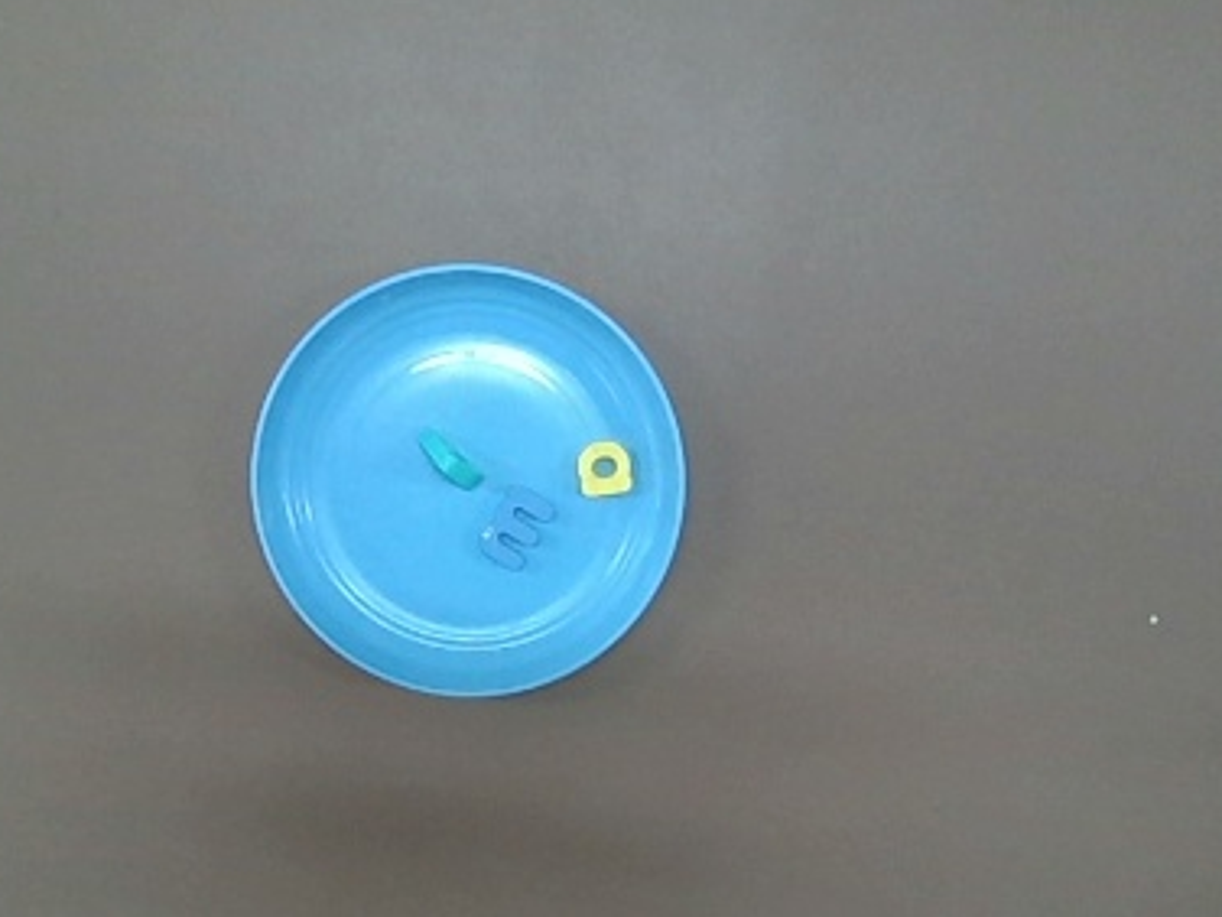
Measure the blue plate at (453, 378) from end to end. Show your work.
True size ≈ 19.8 cm
Edge pixels: (251, 479), (684, 479)
Apparent size = 684 − 251 = 433 px
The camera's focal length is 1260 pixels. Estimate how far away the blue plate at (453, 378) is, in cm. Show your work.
Distance = focal length × true size ÷ apparent size = 1260 × 19.8 ÷ 433 = 57.6 cm
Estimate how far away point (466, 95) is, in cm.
56.8
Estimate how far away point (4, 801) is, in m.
0.62
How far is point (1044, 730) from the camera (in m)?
0.62
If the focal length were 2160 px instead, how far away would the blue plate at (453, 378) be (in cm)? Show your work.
Distance = focal length × true size ÷ apparent size = 2160 × 19.8 ÷ 433 = 98.8 cm
